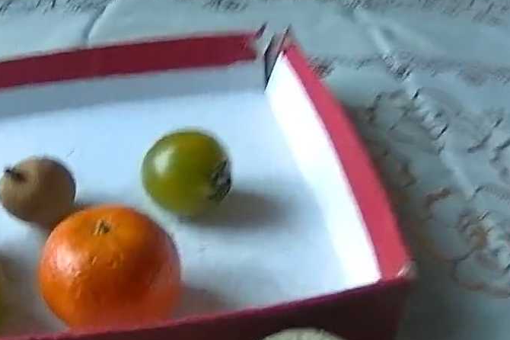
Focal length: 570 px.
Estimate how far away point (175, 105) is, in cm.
29.1
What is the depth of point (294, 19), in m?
0.406
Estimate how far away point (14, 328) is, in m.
0.182
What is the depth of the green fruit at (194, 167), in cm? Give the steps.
True span ≈ 3.3 cm
Edge pixels: (148, 194), (224, 150)
Span in pixels = √((224 - 148)² + (194 - 150)²) = 88 px
Distance = focal length · true span / span in pixels = 570 · 3.3 / 88 = 21.4 cm
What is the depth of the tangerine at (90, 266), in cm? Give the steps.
True span ≈ 4.3 cm
Edge pixels: (38, 270), (179, 261)
Span in pixels = √((179 - 38)² + (270 - 261)²) = 141 px
Distance = focal length · true span / span in pixels = 570 · 4.3 / 141 = 17.4 cm
